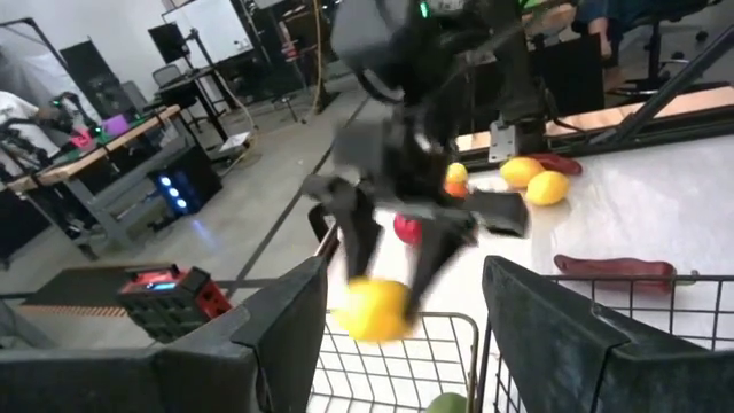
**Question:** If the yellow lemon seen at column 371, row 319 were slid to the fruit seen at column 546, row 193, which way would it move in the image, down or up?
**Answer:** up

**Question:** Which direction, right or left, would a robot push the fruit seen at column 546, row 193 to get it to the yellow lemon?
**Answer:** left

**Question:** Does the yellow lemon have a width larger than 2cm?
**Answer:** Yes.

